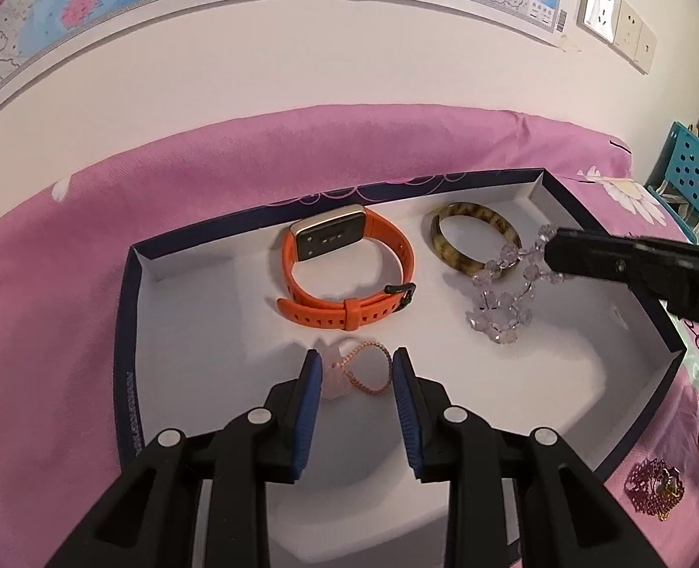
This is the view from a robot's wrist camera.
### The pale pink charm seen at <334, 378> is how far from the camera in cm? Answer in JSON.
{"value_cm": 12.8}

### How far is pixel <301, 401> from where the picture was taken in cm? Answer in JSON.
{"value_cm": 8.7}

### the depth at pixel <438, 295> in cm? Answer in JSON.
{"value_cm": 15.8}

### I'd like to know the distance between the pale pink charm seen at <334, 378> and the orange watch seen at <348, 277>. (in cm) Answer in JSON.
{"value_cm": 5.5}

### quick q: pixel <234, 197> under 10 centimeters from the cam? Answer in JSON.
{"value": false}

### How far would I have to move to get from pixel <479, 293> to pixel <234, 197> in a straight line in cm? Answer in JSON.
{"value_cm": 18.5}

